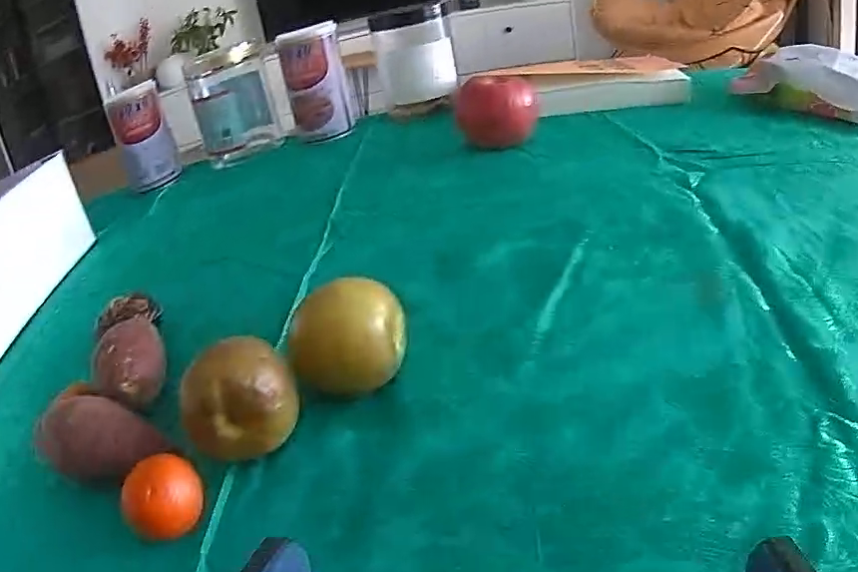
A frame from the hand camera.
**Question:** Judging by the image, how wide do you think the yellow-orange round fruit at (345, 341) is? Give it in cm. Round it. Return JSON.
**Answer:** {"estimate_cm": 5}

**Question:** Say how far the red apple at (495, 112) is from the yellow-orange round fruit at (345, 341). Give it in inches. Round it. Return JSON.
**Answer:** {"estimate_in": 11}

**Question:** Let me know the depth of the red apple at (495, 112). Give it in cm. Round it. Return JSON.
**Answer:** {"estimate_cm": 44}

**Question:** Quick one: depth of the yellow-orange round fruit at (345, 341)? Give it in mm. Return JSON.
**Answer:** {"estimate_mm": 227}

